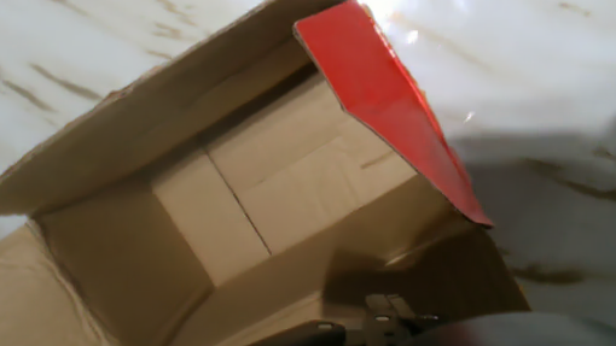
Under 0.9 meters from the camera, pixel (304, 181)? yes
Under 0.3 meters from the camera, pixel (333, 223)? no
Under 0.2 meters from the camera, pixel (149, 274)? no
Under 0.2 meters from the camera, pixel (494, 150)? no
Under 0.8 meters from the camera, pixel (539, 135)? yes
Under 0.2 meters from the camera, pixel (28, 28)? no
